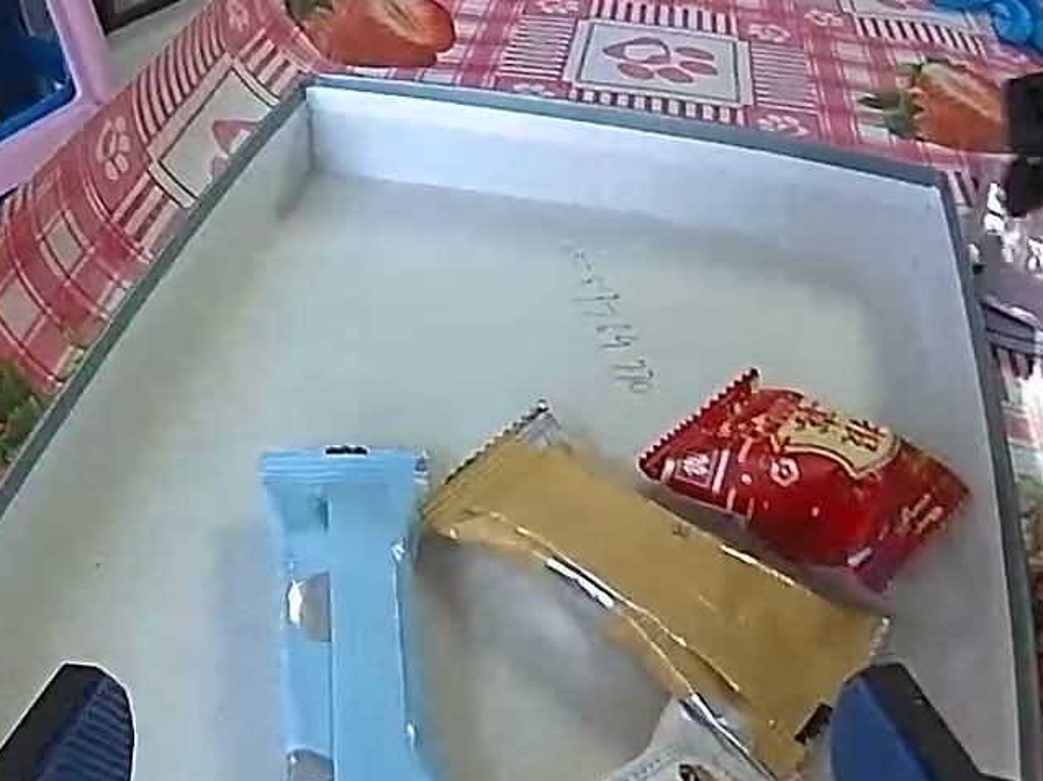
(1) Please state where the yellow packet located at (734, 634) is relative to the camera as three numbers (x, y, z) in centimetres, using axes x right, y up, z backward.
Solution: (5.0, -4.4, -19.0)
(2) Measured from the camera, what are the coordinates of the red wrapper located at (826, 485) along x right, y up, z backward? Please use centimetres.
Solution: (7.2, -1.5, -20.0)
